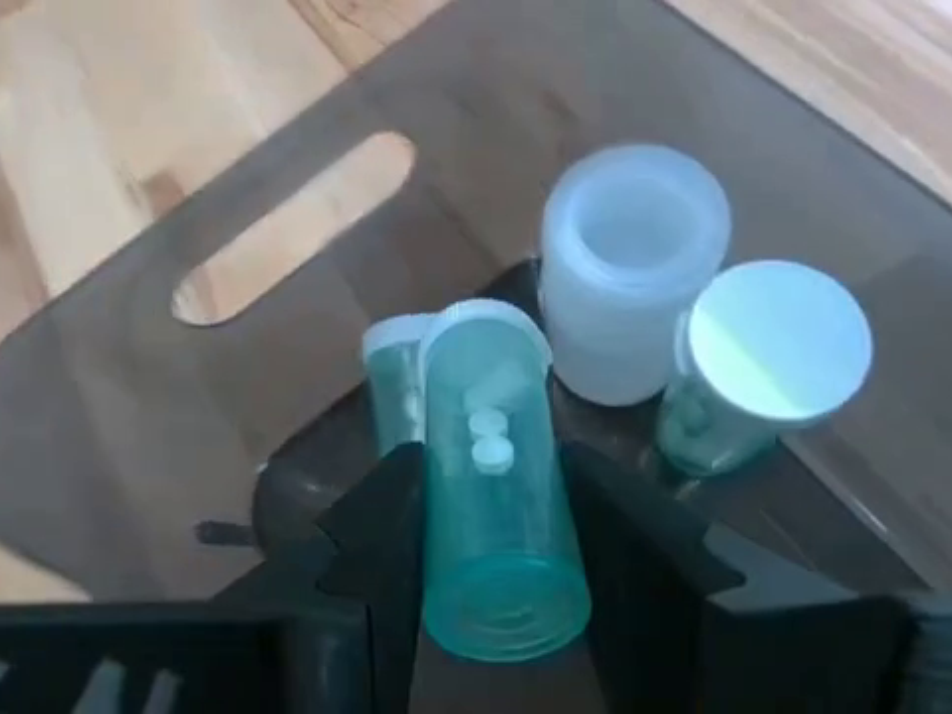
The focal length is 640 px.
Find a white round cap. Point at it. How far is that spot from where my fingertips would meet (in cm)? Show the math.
Where the fingertips would meet: at (502, 466), depth ≈ 10.9 cm
White round cap: at (776, 324), depth ≈ 10.8 cm
Ahead = object depth - fingertip depth = 10.8 - 10.9 = -0.1 cm
Right of the fingertips ≈ 4.6 cm
Down from the fingertips ≈ -2.4 cm
Distance = √(ahead² + right² + down²) = √((-0.1)² + 4.6² + (-2.4)²) = 5.2 cm
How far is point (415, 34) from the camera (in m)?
0.22
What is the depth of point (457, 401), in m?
0.10
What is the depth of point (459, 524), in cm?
8.5
